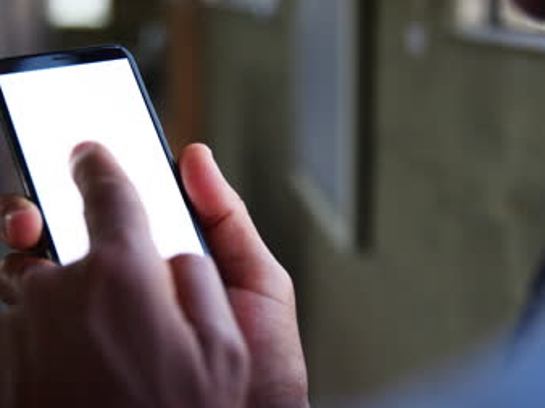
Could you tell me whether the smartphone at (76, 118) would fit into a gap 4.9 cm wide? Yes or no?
no
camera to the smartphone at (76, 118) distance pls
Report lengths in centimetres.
79.6
